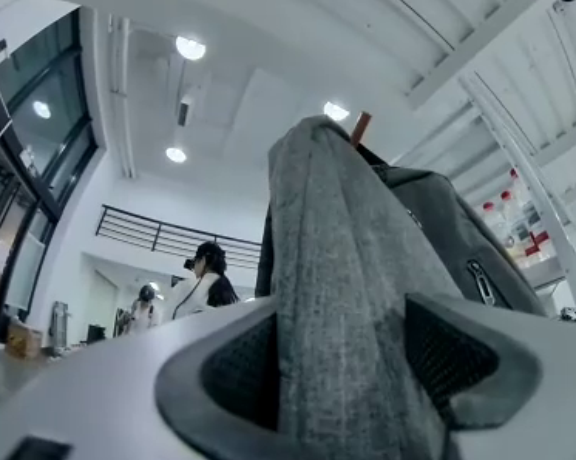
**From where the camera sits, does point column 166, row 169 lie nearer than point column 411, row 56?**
No

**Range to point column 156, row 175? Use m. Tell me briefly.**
I'd estimate 6.52 metres.

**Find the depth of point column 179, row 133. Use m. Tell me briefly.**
About 5.34 metres.

